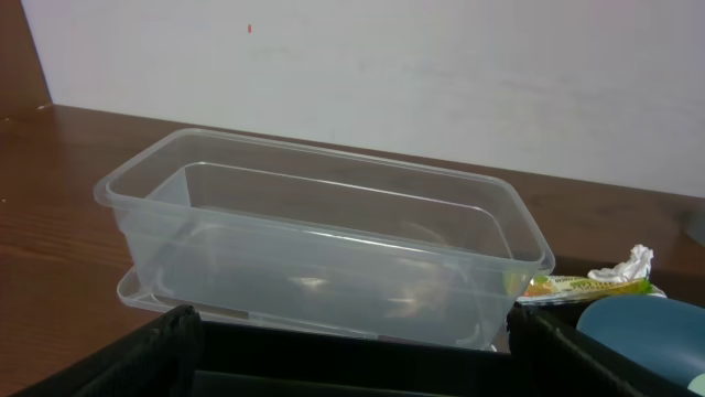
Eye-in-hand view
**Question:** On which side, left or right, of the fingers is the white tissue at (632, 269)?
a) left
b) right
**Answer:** b

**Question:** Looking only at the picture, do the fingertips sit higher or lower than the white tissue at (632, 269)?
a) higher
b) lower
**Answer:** b

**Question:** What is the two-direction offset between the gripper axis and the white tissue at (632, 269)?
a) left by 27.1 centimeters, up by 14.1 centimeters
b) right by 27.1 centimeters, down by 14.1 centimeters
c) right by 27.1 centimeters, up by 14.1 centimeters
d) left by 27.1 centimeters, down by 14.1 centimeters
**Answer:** b

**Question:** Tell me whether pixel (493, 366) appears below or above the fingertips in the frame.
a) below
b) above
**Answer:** a

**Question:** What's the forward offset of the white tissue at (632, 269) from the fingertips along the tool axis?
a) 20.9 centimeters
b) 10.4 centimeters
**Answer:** a

